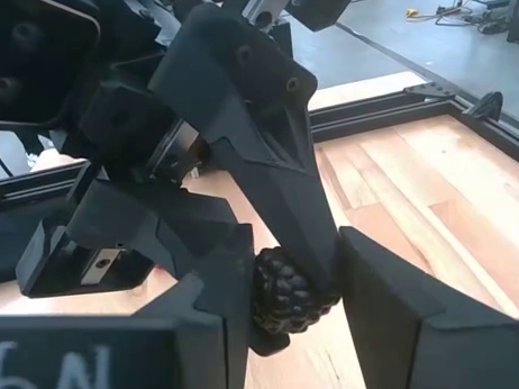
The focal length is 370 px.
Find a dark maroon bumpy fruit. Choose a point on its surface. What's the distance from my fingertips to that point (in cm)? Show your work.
Where the fingertips would meet: at (296, 254), depth ≈ 10.9 cm
Dark maroon bumpy fruit: at (285, 292), depth ≈ 9.6 cm
Ahead = object depth - fingertip depth = 9.6 - 10.9 = -1.3 cm
Right of the fingertips ≈ -0.4 cm
Down from the fingertips ≈ 0.8 cm
Distance = √(ahead² + right² + down²) = √((-1.3)² + (-0.4)² + 0.8²) = 1.6 cm
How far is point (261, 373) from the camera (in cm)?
29.6
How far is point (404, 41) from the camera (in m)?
3.38
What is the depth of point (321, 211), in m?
0.10
